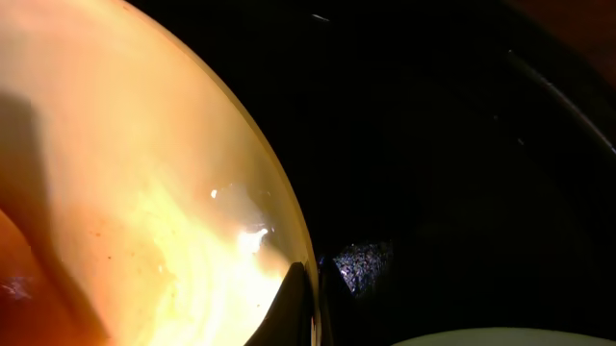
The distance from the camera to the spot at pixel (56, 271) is 11 centimeters.
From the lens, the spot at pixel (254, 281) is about 11 centimeters away.
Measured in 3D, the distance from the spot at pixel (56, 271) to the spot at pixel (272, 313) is 10 centimeters.
